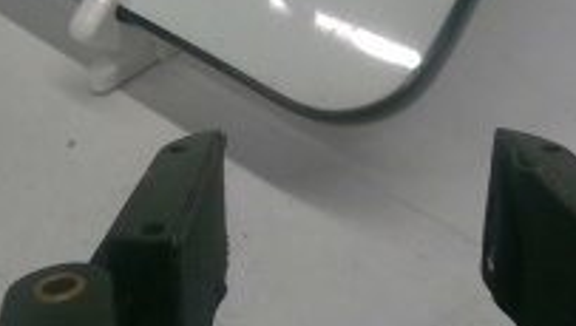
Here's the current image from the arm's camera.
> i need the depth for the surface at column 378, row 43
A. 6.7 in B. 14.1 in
A
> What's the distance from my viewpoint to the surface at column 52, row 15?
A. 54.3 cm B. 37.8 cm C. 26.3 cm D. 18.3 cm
C
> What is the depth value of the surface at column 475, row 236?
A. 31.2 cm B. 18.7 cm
B
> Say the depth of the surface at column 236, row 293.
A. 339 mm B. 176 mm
B
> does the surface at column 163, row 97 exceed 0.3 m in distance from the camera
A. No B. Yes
A
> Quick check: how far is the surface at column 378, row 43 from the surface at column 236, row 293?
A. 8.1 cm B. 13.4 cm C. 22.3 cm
A
